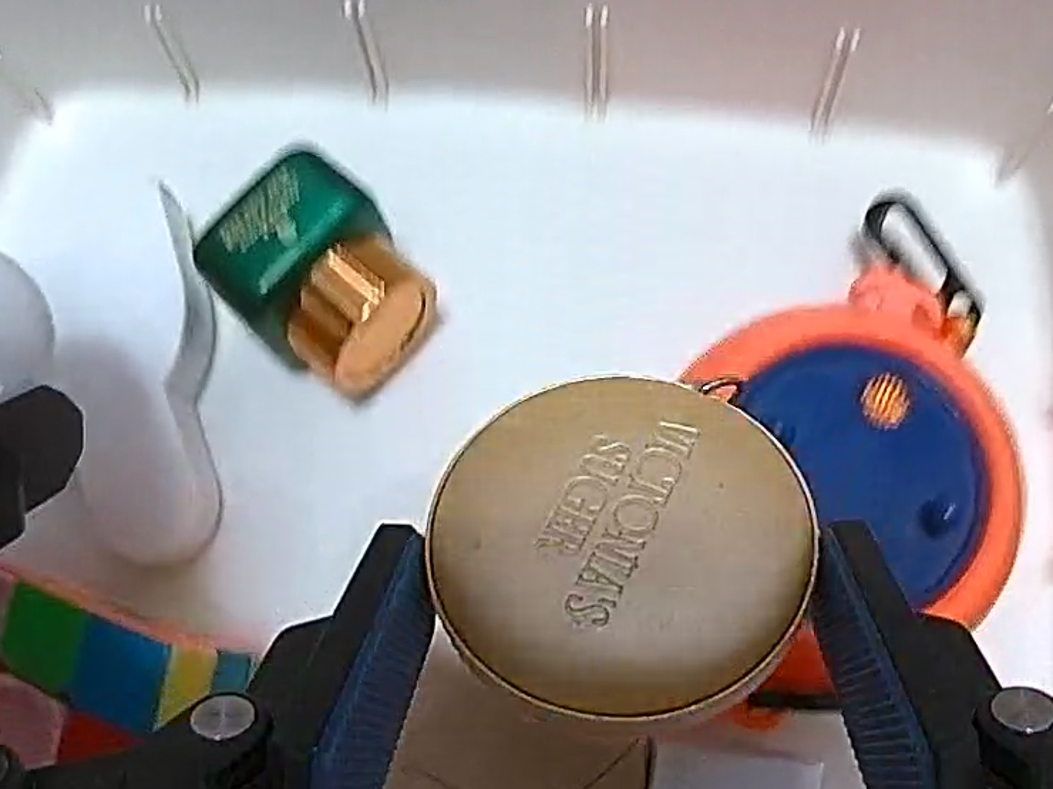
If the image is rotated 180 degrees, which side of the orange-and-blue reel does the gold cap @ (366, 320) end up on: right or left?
right
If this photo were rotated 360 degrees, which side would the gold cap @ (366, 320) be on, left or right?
left
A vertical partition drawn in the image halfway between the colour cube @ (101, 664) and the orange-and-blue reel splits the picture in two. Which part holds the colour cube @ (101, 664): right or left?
left
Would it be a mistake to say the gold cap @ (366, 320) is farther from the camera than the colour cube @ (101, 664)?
no
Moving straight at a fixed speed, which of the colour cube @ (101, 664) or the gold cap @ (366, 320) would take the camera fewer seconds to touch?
the colour cube
